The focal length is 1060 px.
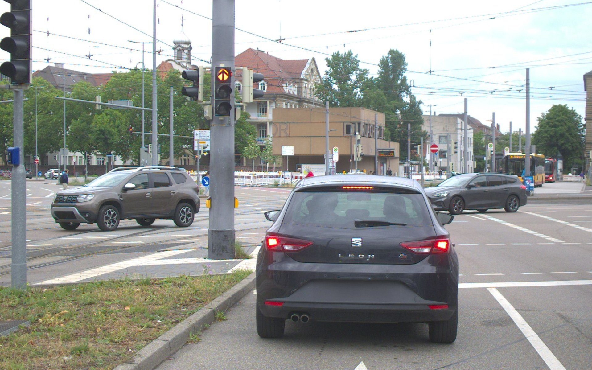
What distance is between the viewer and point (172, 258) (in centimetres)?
1758

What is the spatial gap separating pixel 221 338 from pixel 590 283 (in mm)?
7253

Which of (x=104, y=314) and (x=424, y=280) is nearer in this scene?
(x=424, y=280)

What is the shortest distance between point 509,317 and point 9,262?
9.56 m

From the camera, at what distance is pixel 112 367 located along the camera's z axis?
7.44 meters

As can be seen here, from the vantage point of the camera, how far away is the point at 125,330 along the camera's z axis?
897 cm

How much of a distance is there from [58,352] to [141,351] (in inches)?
25.2

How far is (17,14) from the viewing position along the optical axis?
1154 cm

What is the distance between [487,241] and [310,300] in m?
15.2

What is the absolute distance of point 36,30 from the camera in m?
11.4

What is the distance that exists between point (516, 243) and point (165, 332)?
15.4 meters

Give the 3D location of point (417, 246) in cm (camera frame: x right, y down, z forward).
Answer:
(99, 52, 853)

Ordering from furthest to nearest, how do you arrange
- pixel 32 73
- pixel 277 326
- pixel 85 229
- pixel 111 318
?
pixel 85 229 > pixel 32 73 > pixel 111 318 > pixel 277 326

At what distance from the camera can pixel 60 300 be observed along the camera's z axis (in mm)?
10896

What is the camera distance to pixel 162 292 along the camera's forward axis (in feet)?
38.9

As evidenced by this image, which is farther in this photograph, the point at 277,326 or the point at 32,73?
the point at 32,73

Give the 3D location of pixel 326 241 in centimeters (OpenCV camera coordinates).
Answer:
(26, 49, 865)

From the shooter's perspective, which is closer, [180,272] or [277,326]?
[277,326]

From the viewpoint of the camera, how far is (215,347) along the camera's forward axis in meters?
8.85

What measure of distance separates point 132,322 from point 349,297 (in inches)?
80.8

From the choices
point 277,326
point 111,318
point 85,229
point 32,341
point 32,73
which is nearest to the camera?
point 32,341

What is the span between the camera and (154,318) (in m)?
9.59

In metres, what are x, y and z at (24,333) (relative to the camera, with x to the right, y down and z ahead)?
(-2.30, 1.29, 9.05)
